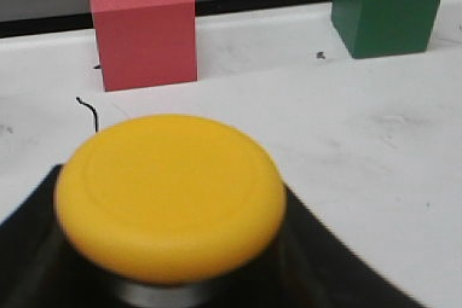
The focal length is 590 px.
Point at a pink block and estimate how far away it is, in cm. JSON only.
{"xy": [143, 4], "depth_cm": 33.5}
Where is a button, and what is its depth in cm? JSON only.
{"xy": [169, 199], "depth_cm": 9.2}
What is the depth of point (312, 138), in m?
0.335
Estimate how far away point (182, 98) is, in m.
0.364
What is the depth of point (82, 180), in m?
0.097
